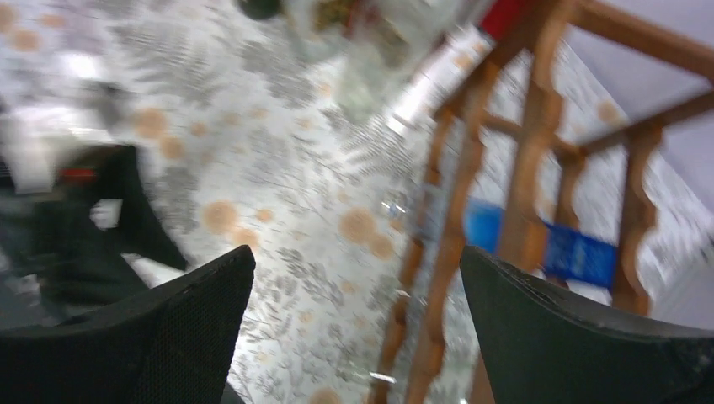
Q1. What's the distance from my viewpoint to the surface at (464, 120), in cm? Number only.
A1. 38.6

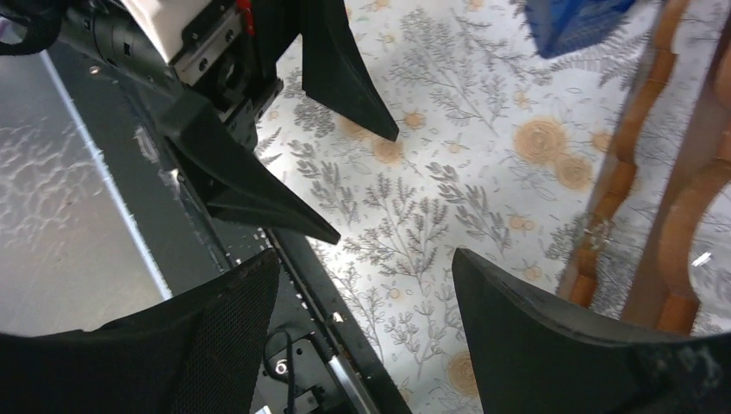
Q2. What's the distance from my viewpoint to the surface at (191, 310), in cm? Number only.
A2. 8.4

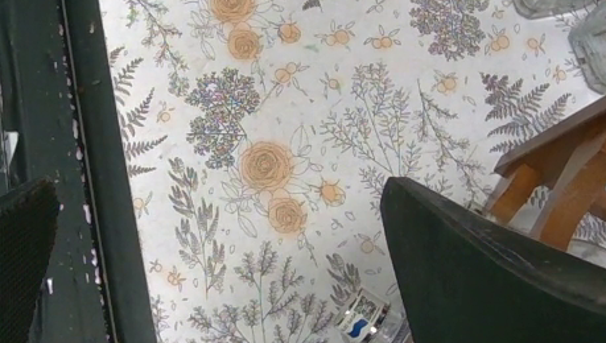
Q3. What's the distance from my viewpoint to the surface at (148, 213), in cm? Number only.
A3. 43.8

